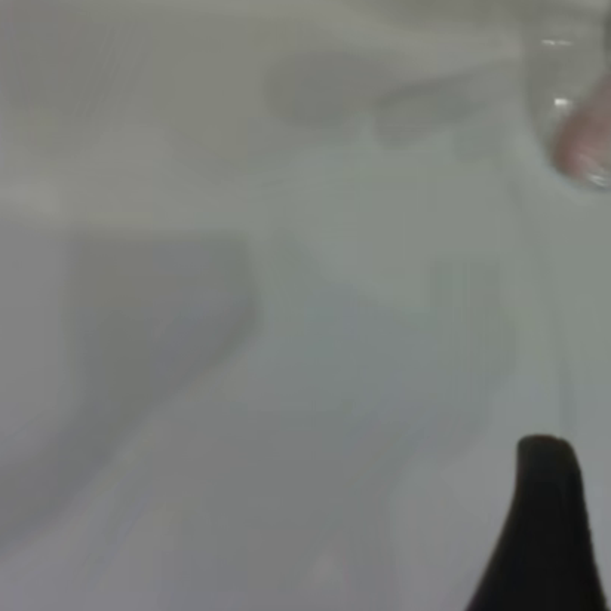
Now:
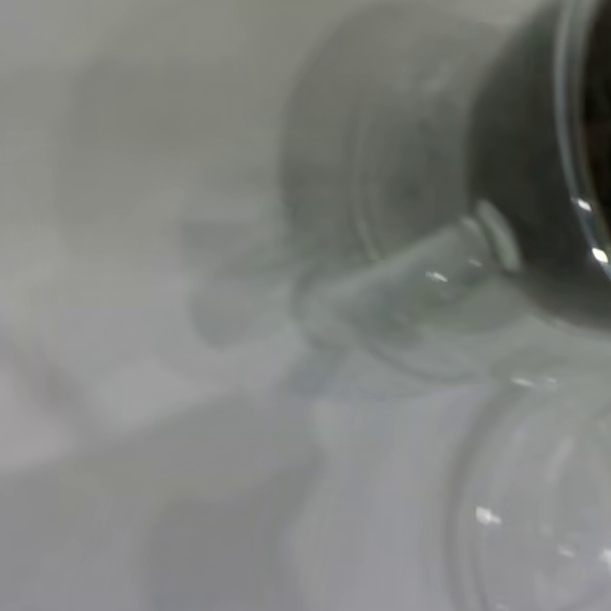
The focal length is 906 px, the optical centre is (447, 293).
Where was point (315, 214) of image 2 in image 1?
out of view
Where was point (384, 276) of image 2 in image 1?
out of view
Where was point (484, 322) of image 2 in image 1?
out of view
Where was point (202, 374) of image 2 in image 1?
out of view
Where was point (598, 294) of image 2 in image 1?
out of view
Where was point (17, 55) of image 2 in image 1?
out of view
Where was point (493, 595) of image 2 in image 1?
[555, 52]
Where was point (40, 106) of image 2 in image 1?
out of view
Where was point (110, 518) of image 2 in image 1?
out of view
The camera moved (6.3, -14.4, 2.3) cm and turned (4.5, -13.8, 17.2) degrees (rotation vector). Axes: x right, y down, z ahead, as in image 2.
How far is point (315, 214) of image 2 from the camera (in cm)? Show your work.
Same point in image 1: out of view, so can't triangulate
Estimated depth: about 21.3 cm
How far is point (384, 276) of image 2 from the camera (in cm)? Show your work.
Same point in image 1: out of view, so can't triangulate
Estimated depth: about 22.2 cm
